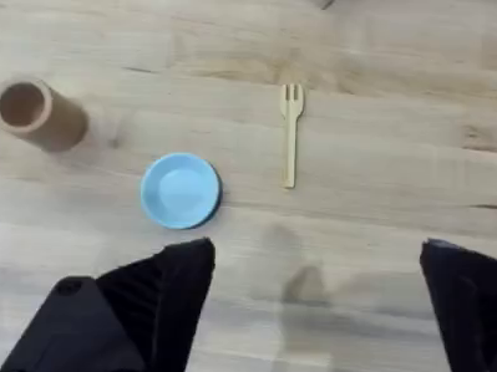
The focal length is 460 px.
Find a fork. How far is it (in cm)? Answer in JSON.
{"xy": [292, 98], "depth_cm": 47.9}
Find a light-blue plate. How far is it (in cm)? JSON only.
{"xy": [181, 182], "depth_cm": 46.5}
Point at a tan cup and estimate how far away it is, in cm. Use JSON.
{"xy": [37, 116], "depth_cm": 46.2}
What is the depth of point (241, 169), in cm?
47.2
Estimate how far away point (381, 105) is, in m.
0.481
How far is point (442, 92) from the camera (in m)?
0.482
